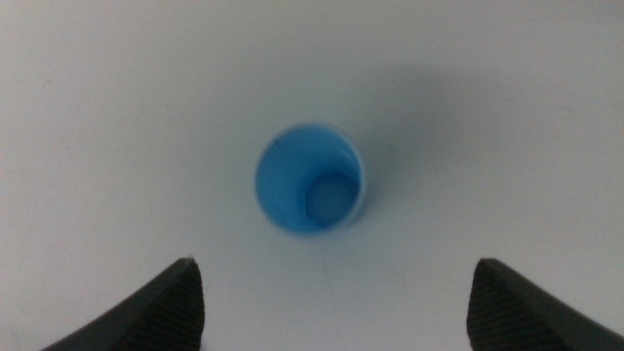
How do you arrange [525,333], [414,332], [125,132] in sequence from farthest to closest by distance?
1. [125,132]
2. [414,332]
3. [525,333]

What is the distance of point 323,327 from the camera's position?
0.319m

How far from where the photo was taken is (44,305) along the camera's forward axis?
0.371 m

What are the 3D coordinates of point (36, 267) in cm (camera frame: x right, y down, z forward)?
(-23.2, 7.8, 38.2)

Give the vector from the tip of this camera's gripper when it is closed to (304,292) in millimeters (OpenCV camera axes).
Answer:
(-8, 54, 209)

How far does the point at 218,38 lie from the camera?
40.0 cm

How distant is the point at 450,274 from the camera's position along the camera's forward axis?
308 millimetres

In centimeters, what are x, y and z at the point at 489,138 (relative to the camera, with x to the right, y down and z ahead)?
(13.5, -2.8, 32.4)

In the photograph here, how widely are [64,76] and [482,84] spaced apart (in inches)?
14.93

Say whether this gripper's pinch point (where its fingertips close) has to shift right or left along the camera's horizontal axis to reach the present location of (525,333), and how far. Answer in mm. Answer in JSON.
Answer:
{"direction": "right", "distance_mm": 38}

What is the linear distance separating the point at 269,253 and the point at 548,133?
0.728 feet

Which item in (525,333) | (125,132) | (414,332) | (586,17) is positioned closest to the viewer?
(525,333)

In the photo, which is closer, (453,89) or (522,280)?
(522,280)

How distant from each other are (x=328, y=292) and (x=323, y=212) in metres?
0.060

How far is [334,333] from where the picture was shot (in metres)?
0.316

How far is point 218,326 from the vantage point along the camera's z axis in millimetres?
335

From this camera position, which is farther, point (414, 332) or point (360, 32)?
point (360, 32)

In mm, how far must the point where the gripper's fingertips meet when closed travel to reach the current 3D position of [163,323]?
45

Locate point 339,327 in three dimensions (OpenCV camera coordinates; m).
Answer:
(0.025, 0.107, 0.316)

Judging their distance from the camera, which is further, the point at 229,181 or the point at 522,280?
the point at 229,181

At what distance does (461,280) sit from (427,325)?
1.53 inches

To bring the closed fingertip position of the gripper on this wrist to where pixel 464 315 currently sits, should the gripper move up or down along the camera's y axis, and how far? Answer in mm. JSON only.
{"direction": "down", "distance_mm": 61}

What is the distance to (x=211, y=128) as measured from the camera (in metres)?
0.379

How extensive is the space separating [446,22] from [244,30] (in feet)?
0.567

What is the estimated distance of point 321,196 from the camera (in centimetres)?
34.3

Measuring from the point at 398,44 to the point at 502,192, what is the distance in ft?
0.469

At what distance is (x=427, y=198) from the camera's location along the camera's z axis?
0.324 meters
